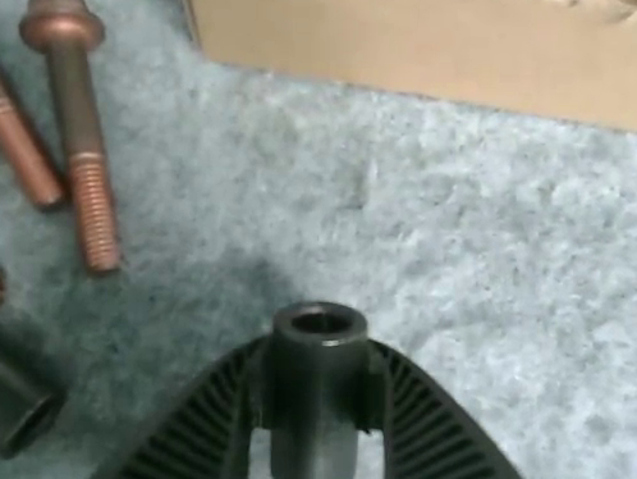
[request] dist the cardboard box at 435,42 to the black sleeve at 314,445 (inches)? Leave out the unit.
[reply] 3.7
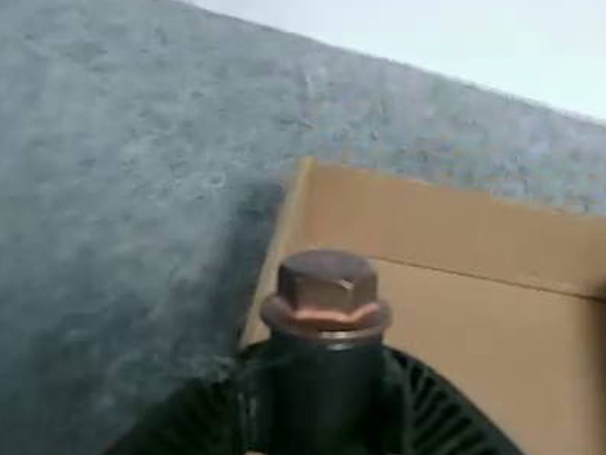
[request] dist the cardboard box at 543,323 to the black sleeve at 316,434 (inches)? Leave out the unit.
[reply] 7.5
